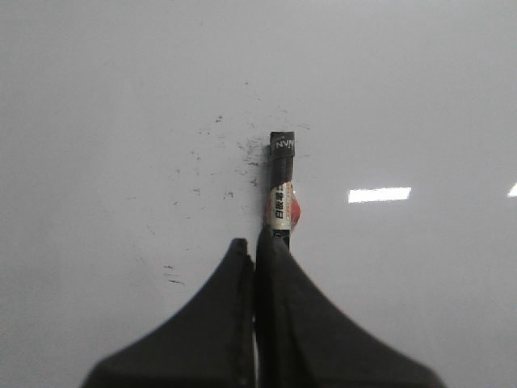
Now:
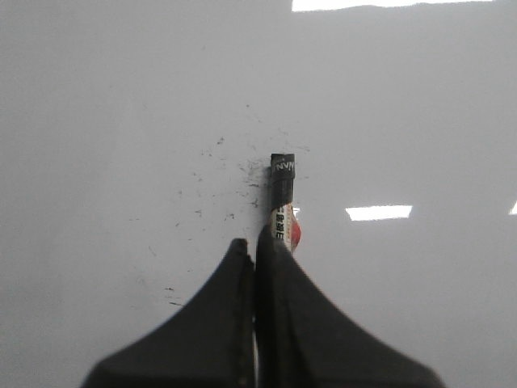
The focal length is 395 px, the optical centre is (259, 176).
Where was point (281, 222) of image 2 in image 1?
[280, 200]
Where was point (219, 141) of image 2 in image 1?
[217, 120]
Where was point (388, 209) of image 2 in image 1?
[388, 189]
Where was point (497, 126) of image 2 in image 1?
[499, 105]
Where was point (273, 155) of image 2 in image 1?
[273, 133]
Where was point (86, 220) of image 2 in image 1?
[84, 198]
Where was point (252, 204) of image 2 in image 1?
[251, 182]
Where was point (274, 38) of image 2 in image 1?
[274, 13]
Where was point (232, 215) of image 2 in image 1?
[231, 193]
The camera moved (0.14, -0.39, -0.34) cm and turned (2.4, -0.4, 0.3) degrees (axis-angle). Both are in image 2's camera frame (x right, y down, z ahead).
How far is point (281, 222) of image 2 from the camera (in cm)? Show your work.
In image 1: (280, 200)
Lens distortion: small
Corrected for the turn = (280, 200) rotated by (-2.4, 0.4, -0.3) degrees = (283, 217)
Parallax in y = 217 − 222 = -5 px, too small to triangulate
Estimated depth ≈ 32.8 cm
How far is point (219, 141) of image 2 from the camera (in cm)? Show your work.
In image 1: (217, 120)
Lens distortion: small
Corrected for the turn = (217, 120) rotated by (-2.4, 0.4, -0.3) degrees = (220, 137)
Parallax in y = 137 − 141 = -4 px, too small to triangulate
Estimated depth ≈ 36.6 cm
